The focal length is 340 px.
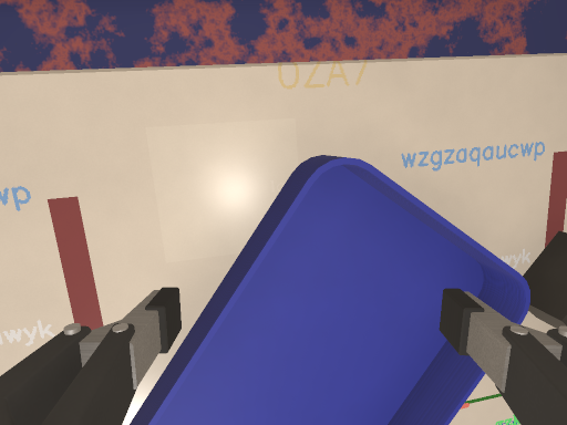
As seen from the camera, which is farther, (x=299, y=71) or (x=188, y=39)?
(x=188, y=39)

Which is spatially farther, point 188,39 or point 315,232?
point 188,39

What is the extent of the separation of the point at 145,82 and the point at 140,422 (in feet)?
0.638

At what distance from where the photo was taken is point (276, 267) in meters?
0.217

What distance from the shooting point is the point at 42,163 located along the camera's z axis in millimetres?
183

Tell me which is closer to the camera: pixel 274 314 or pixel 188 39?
pixel 274 314

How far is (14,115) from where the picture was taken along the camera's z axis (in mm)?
177

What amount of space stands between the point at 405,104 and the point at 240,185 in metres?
0.115

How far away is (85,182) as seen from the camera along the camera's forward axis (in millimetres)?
189

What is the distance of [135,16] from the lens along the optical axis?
2.730ft

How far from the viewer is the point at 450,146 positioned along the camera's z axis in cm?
22.7

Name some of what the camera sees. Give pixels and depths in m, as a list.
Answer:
- tray (336, 312): 0.232 m

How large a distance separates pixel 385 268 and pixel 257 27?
2.781ft

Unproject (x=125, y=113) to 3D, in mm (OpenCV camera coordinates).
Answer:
(-86, -54, 186)

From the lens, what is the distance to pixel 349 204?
218 mm

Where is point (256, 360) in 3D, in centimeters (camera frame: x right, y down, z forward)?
(-1.8, 9.8, 22.7)

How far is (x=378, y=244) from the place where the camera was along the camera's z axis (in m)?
0.228

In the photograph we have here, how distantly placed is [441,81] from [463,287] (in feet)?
0.471
